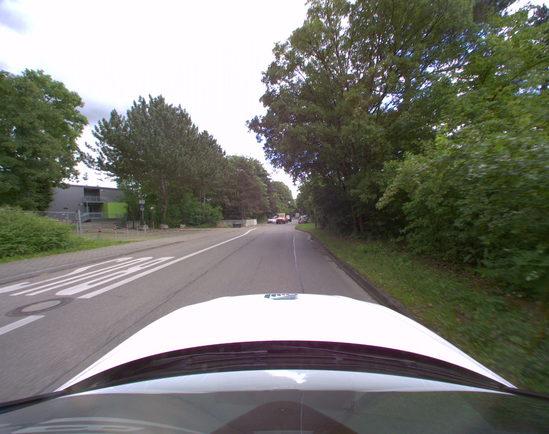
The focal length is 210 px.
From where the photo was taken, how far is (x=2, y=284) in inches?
194

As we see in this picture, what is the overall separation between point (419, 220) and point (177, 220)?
2471 centimetres

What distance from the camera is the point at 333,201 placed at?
11963 mm

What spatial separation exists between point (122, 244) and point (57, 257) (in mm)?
3863

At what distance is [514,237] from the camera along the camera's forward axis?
309 cm

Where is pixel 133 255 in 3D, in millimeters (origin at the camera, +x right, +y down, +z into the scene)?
(-6148, 1649, 8704)

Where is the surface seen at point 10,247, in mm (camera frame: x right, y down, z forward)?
(-10048, 1162, 7696)

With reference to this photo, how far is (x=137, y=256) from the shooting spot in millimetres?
8401

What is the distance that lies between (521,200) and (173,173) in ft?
67.4

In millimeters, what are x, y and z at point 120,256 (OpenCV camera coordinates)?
(-6529, 1652, 8501)

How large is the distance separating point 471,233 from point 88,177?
4558 centimetres

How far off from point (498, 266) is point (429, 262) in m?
1.49

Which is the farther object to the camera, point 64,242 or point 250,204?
point 250,204

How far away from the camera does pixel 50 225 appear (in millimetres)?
9303

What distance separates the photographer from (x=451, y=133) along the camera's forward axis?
271 cm

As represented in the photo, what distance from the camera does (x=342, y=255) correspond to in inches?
262

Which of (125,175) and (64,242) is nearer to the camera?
(64,242)

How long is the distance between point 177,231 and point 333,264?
20023mm

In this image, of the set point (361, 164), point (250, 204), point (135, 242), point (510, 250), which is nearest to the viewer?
point (510, 250)

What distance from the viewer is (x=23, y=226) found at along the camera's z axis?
8.33 meters

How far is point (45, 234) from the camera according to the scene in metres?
8.53

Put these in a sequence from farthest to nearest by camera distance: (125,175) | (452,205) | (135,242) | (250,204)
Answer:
(250,204), (125,175), (135,242), (452,205)

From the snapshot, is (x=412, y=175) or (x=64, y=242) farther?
(x=64, y=242)
